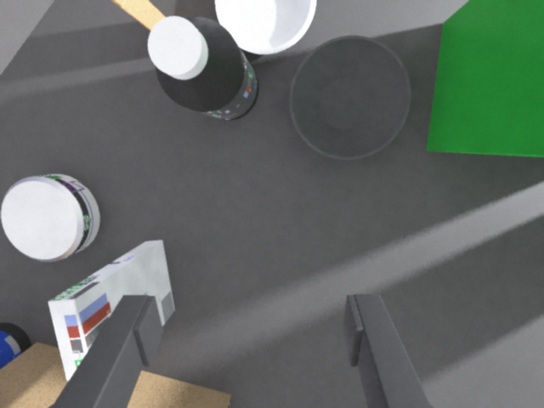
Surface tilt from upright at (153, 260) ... 0 degrees
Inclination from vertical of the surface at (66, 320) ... 90 degrees
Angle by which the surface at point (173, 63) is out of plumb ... 90 degrees
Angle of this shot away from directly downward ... 11 degrees
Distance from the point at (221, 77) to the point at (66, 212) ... 212 millimeters
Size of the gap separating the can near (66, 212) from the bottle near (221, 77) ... 147 millimeters
